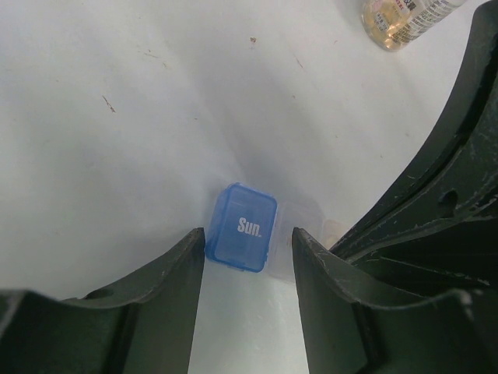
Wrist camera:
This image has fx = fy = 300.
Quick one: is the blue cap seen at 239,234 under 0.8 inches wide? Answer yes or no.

No.

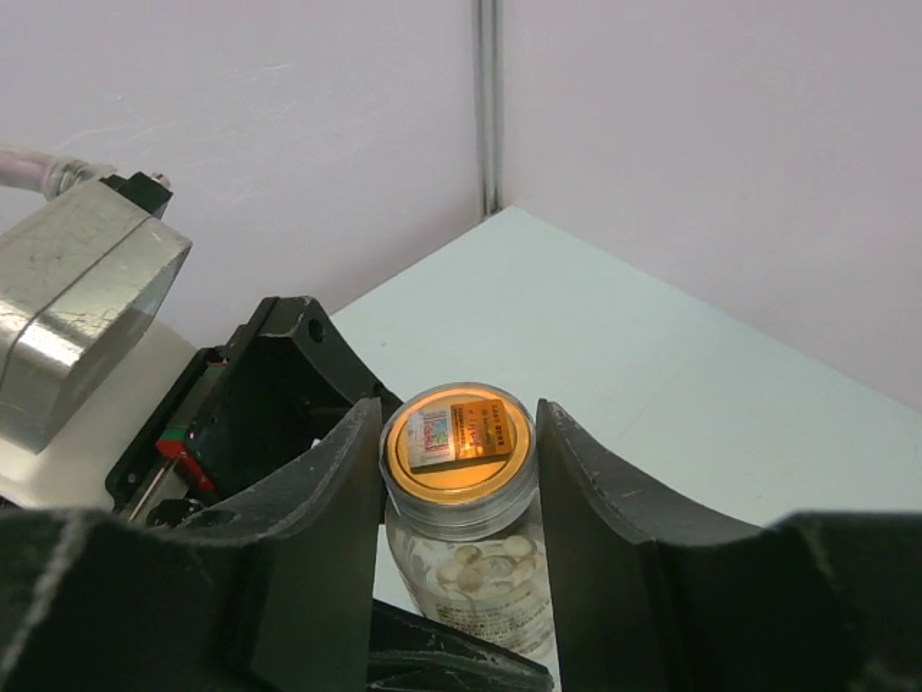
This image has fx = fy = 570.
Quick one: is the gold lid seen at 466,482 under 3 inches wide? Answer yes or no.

Yes.

